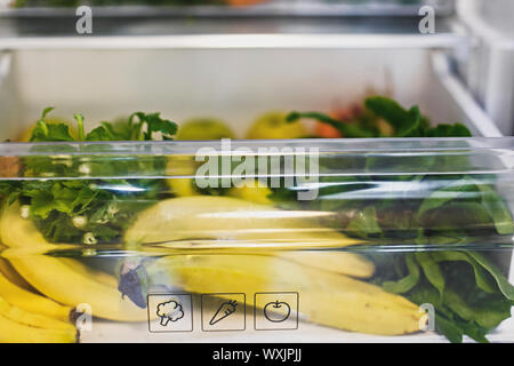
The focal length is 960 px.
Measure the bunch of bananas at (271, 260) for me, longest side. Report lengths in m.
That's around 0.198 m.
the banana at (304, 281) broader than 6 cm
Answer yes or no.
no
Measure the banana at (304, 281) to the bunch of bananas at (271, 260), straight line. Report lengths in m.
Looks like 0.027 m.
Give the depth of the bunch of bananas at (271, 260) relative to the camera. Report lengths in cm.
About 63.1 cm from the camera.
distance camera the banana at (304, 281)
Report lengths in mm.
I'd say 636 mm.
